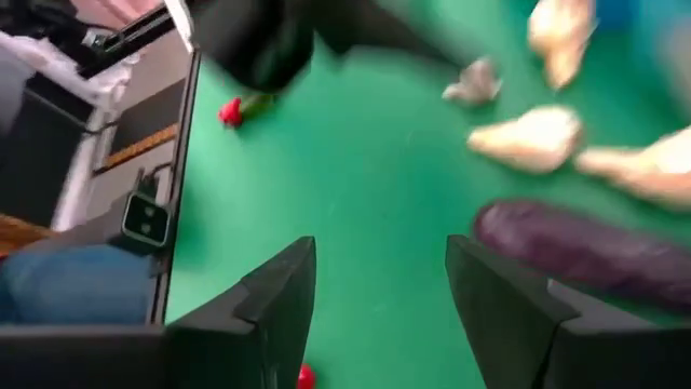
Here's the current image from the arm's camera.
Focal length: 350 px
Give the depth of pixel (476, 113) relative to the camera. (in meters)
0.271 meters
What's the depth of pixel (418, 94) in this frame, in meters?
0.305 meters
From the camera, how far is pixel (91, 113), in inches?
112.8 inches
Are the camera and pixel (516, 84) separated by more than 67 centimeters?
no
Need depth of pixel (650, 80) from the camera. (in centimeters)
22.9 centimeters
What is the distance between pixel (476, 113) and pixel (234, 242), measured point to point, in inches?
9.0 inches
